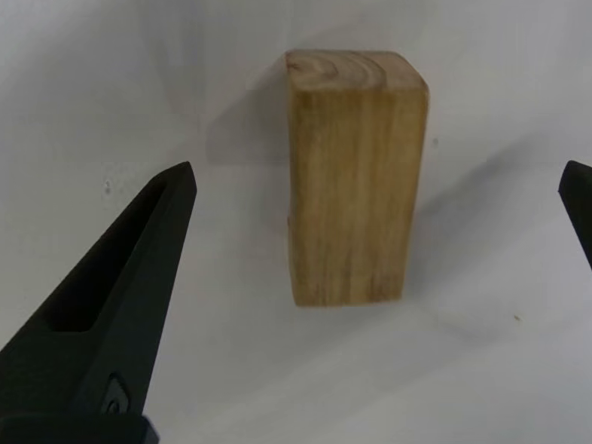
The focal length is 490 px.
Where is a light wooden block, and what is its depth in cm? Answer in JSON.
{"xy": [357, 89], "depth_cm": 9.9}
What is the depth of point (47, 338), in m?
0.072
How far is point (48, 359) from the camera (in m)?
0.069
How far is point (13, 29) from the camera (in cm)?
11.2
